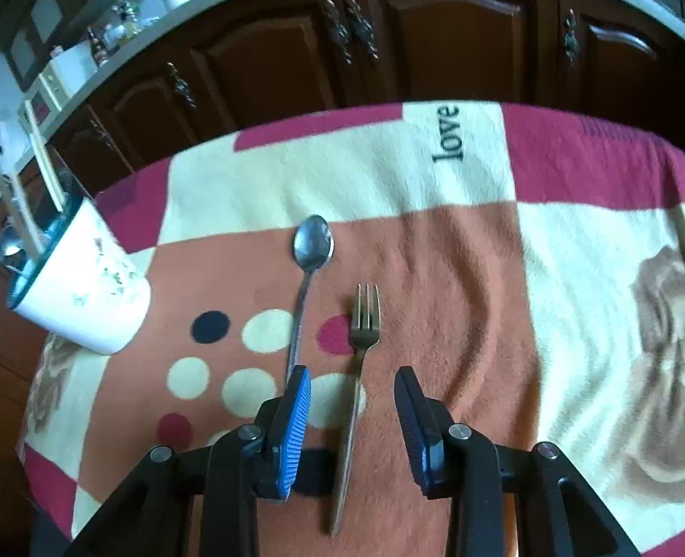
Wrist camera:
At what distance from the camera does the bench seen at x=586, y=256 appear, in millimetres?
158 mm
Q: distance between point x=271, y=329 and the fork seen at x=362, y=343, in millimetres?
61 mm
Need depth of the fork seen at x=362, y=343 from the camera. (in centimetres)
16.9 cm
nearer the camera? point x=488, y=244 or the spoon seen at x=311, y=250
point x=488, y=244
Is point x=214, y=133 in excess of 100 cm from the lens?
no
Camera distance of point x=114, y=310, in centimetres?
19.5 cm
